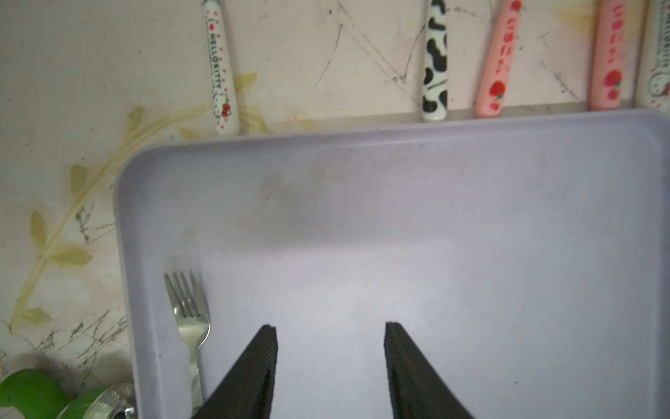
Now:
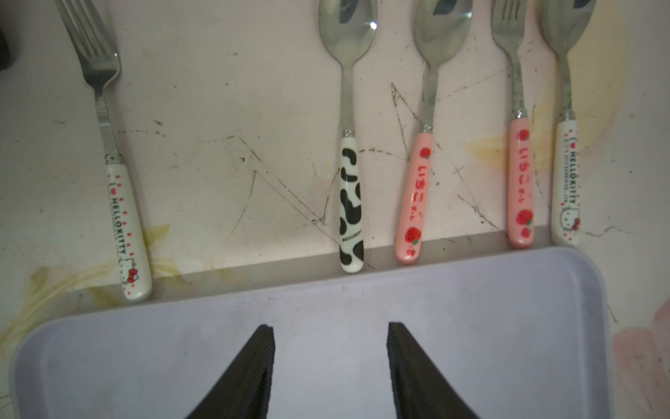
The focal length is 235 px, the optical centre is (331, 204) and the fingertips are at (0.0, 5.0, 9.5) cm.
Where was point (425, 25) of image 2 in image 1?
out of view
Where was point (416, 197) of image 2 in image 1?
[503, 50]
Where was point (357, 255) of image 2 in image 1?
[442, 102]
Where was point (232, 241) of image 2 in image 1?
[315, 94]
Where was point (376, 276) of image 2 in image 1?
[459, 125]
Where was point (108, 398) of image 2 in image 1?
[194, 234]
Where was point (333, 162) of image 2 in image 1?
[418, 19]
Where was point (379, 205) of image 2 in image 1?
[460, 66]
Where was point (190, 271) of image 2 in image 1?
[273, 121]
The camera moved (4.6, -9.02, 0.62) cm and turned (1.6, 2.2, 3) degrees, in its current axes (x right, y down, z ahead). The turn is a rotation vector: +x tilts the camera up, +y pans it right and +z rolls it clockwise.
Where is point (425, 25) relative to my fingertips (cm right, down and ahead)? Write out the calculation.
Match in image 1: out of view, so can't triangulate
Estimated depth ≈ 15.0 cm
Right of the camera ≈ 6.0 cm
Down from the camera ≈ -10.7 cm
Offset = (right, down, depth) - fingertips = (6.0, -10.7, 15.0) - (0.0, 5.0, 9.5) = (6.0, -15.7, 5.5) cm
Between the fingers? no
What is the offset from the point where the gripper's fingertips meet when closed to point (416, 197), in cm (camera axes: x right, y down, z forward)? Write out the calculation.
Match in image 1: (503, 50)
Lens distortion: small
Without the rotation = (503, 50) rotated by (-1.6, -2.2, -3) degrees = (479, 55)
Shift in y = 55 - 197 = -142 px
Pixels from centre = 55 - 204 = -149 px
Depth = (focal length · move down - pixels from centre · move ahead) / shift = (235 · (-9.02) - (-149) · 0.62) / (-142) = (-2119.7 - (-92.38)) / (-142) = -2027.32 / (-142) = 14.3 cm
Right of the camera = (x - centre x) · depth / focal length = (416 - 331) · 14.3 / 235 = 5.2 cm
Down from the camera = (y - centre y) · depth / focal length = (197 - 204) · 14.3 / 235 = -0.4 cm
Offset = (right, down, depth) - fingertips = (5.2, -0.4, 14.3) - (0.0, 5.0, 9.5) = (5.2, -5.4, 4.8) cm
Between the fingers? no
